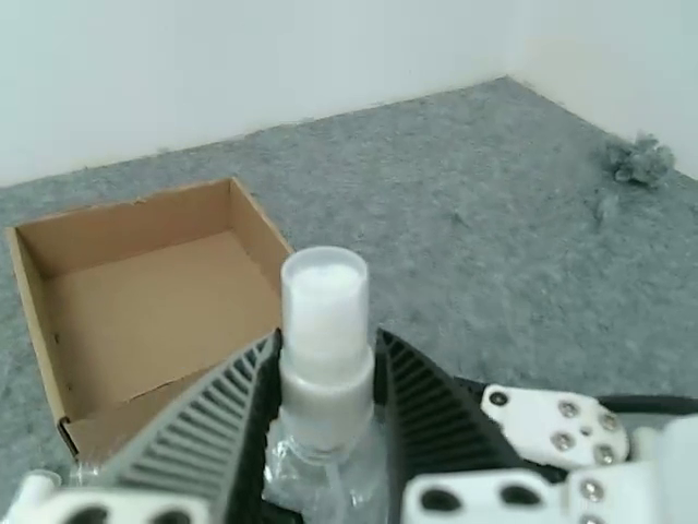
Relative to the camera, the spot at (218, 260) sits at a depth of 45.8 centimeters.
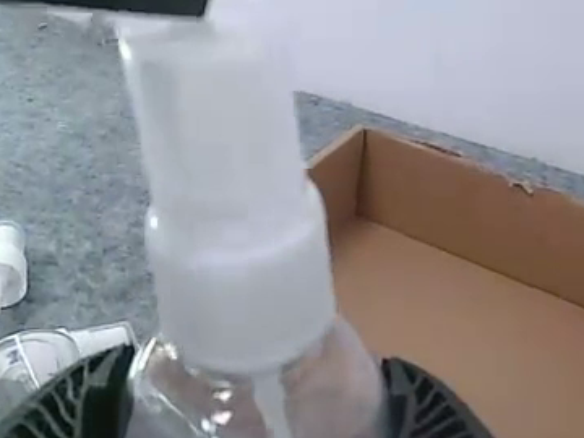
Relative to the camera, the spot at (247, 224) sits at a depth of 9.2 centimeters.
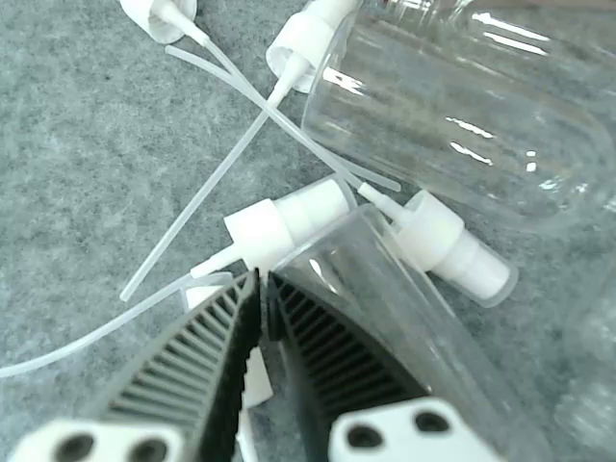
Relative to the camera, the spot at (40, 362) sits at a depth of 13.6 centimeters.
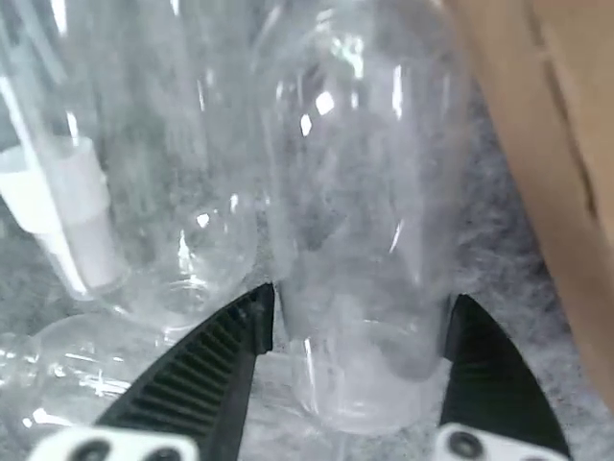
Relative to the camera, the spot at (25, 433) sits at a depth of 19.0 centimeters.
